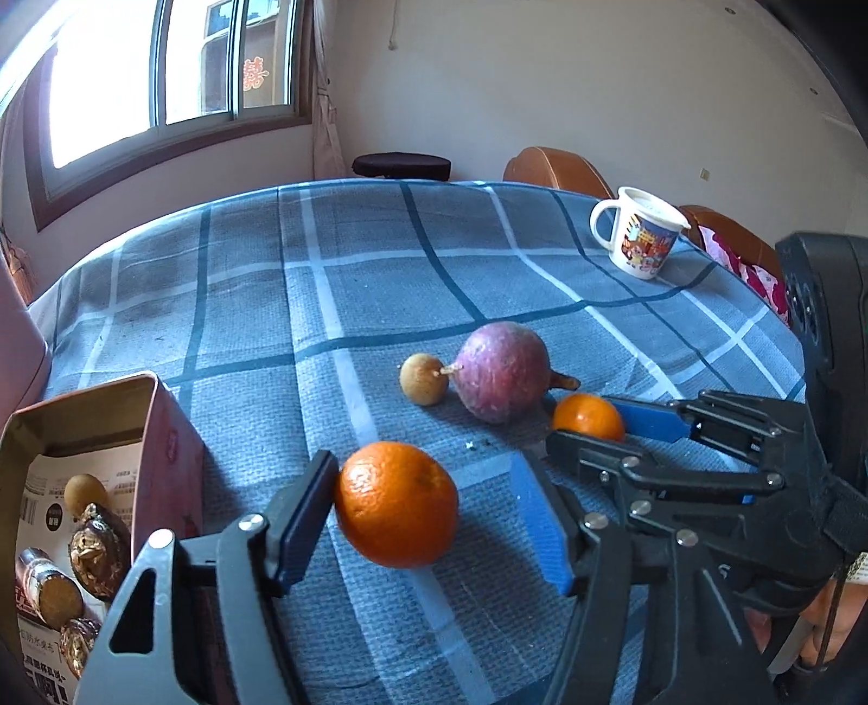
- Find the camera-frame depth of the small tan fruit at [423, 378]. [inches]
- 6.5 inches.
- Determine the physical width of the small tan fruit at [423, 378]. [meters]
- 0.026 meters.
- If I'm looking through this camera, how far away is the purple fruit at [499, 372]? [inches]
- 5.5 inches.
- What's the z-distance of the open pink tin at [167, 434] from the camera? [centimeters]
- 10.6 centimeters.
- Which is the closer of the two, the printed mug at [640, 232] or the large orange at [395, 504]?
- The large orange.
